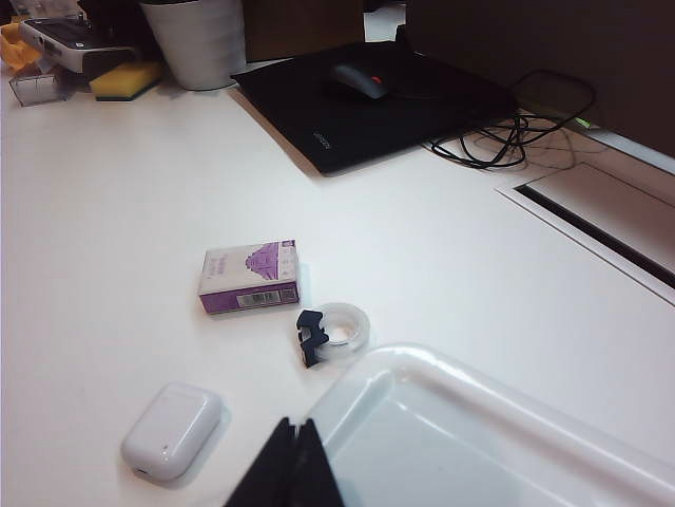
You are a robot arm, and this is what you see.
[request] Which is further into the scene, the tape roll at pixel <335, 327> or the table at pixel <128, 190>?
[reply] table
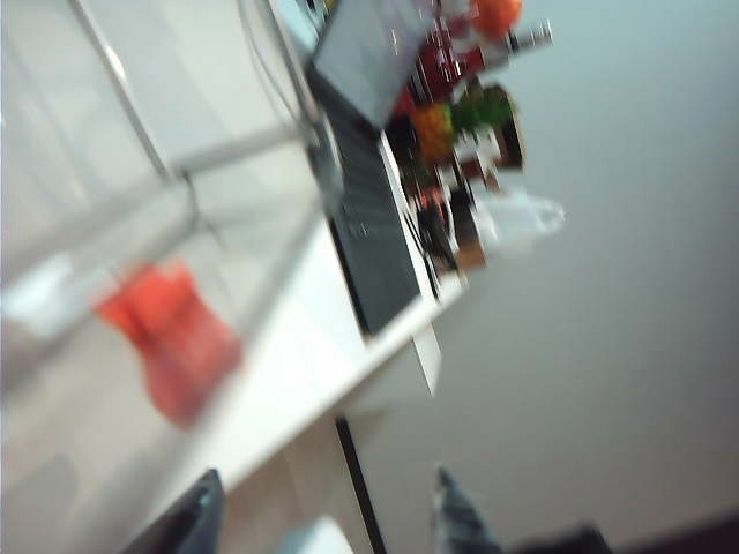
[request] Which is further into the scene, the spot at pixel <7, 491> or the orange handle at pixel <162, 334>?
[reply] orange handle at pixel <162, 334>
